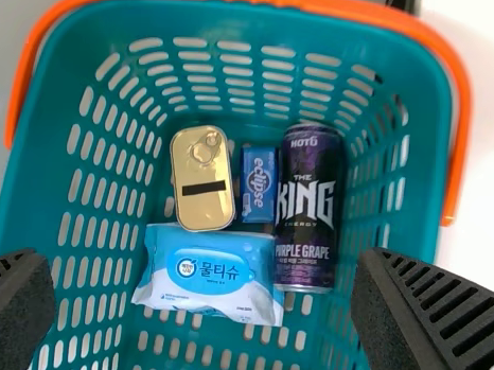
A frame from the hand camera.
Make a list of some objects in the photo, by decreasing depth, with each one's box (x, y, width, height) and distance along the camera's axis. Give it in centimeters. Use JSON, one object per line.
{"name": "blue wet wipes pack", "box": [241, 146, 36, 77], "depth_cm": 41.8}
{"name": "gold tin can", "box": [171, 125, 64, 106], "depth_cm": 40.1}
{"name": "blue wet wipes pack", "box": [131, 224, 153, 103], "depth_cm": 39.3}
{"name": "purple energy drink can", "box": [275, 123, 70, 170], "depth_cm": 37.7}

